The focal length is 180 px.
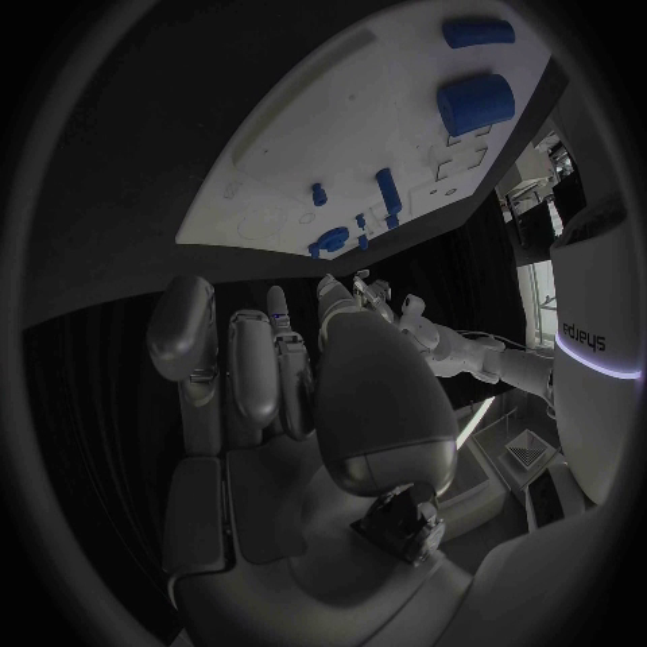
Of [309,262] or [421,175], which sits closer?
[421,175]

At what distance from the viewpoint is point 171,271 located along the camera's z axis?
21.0cm

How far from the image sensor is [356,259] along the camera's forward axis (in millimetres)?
602

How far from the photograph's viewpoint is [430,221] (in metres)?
0.42

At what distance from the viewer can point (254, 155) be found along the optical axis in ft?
0.32

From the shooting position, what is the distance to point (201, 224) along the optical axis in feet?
0.50

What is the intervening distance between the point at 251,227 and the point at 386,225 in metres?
0.26

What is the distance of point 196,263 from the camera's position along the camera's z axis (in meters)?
0.23

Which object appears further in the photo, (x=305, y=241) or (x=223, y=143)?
(x=305, y=241)

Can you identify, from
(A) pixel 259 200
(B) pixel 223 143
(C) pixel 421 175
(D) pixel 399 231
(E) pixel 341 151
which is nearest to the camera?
(B) pixel 223 143

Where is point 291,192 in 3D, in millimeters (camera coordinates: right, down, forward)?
(-24, -96, 148)

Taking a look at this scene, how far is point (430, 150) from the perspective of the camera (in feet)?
0.48

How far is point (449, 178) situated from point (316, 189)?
0.22m

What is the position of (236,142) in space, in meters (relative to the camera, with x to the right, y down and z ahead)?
(-0.056, -0.099, 0.093)

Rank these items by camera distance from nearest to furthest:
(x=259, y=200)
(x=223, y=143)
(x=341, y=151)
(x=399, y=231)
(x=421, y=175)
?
(x=223, y=143) → (x=341, y=151) → (x=259, y=200) → (x=421, y=175) → (x=399, y=231)

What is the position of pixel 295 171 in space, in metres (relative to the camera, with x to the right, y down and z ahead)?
(-0.018, -0.097, 0.126)

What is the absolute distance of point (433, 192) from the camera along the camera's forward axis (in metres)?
0.23

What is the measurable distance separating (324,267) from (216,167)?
462 mm

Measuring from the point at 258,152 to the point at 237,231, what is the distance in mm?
117

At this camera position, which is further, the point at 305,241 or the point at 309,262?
the point at 309,262

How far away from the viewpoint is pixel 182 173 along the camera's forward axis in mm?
97

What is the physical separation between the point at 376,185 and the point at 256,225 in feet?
0.49

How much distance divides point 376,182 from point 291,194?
98 mm
